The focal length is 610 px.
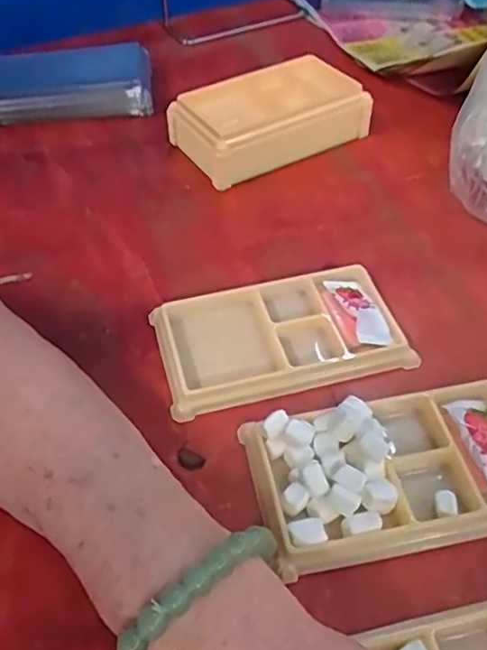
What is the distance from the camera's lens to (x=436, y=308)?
0.373 metres

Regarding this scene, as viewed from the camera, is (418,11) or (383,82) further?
(418,11)

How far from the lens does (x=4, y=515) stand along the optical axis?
0.910 feet

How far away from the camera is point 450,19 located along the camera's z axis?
0.631m

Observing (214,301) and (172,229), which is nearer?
(214,301)

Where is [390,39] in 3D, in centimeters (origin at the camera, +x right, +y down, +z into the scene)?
(14.6, -28.3, 61.2)

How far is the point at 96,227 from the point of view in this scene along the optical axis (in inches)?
16.74

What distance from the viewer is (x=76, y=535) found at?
21.8cm

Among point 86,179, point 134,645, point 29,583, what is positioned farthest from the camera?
point 86,179

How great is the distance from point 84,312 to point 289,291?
0.417ft

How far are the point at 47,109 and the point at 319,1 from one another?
32.6 centimetres

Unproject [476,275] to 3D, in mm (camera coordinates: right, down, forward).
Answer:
(149, -31, 392)

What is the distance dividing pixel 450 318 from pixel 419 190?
121 millimetres

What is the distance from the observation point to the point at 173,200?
44.8 centimetres

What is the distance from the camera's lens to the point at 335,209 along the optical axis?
43.2 cm

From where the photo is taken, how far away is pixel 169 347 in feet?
1.122

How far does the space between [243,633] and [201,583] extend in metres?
0.021

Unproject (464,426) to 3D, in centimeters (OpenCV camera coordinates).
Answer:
(10.9, 5.0, 30.3)

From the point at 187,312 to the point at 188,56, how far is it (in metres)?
0.330

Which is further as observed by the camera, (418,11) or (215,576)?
(418,11)

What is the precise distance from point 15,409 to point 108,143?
0.985ft

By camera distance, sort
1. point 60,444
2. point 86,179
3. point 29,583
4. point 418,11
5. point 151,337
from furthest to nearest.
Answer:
point 418,11 → point 86,179 → point 151,337 → point 29,583 → point 60,444

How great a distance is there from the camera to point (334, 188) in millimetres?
448
